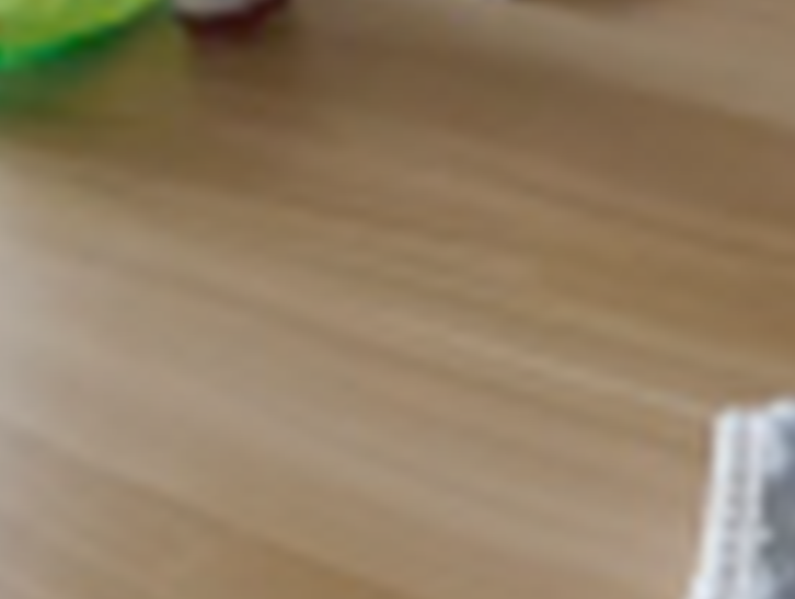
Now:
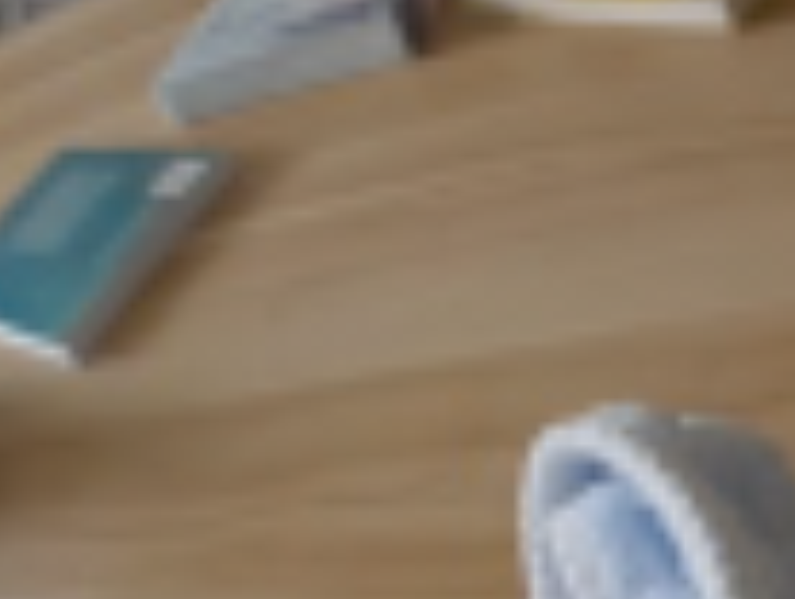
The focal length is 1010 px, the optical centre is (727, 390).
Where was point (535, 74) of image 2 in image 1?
out of view
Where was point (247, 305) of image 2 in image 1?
[790, 35]
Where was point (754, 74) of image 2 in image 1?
out of view
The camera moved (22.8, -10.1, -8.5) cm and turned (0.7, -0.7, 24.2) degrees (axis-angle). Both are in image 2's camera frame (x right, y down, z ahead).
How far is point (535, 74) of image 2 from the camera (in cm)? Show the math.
Same point in image 1: out of view, so can't triangulate
Depth by eye ≈ 59.0 cm
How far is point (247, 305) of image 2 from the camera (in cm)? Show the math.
Same point in image 1: (790, 35)
Lens distortion: too large to triangulate
Depth by eye ≈ 50.3 cm
